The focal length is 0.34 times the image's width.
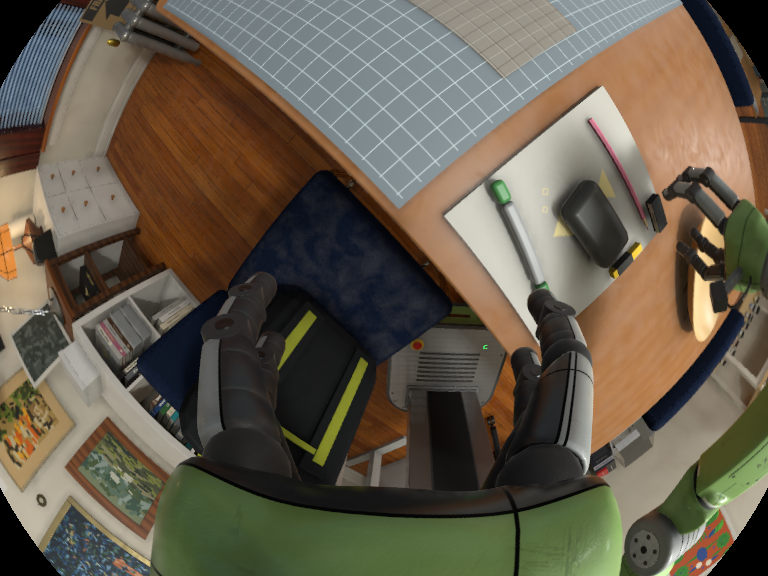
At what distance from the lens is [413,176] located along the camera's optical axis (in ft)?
0.797

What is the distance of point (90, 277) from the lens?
0.722 meters

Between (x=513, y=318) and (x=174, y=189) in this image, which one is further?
(x=174, y=189)

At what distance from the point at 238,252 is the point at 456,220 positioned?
1141mm

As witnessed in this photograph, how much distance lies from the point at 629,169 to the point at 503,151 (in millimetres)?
186

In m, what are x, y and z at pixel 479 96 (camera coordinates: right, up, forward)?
(0.097, 0.195, 0.203)

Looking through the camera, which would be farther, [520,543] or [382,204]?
[382,204]

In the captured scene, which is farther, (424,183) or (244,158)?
(244,158)

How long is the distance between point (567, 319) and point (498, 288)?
0.676ft

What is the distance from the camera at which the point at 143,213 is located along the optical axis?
1.046 meters

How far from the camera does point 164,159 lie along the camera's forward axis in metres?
0.926

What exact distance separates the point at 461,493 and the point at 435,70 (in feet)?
1.002

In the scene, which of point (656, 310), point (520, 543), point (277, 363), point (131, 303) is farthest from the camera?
point (131, 303)

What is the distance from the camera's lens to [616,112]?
0.174 m

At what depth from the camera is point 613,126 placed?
0.183 metres

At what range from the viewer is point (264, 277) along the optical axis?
123mm

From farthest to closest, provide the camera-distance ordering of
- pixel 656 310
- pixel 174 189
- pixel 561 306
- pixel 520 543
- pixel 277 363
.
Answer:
1. pixel 174 189
2. pixel 656 310
3. pixel 277 363
4. pixel 561 306
5. pixel 520 543

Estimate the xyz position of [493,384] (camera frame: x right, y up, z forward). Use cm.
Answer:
(44.9, -39.5, 95.5)

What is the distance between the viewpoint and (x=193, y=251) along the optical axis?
1.112 m

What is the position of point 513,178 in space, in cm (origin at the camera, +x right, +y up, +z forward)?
(13.3, 11.2, 22.8)

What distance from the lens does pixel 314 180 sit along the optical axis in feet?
1.654

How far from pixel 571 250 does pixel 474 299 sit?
0.135 metres

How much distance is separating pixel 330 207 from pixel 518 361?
0.484m
